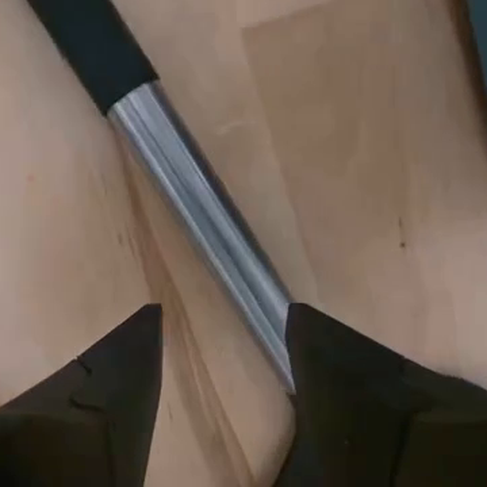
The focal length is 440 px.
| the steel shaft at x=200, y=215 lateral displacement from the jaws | Left: 0.7 cm |
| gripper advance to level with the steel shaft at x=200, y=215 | 2.9 cm |
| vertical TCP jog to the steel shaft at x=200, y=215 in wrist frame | Up: 1.8 cm |
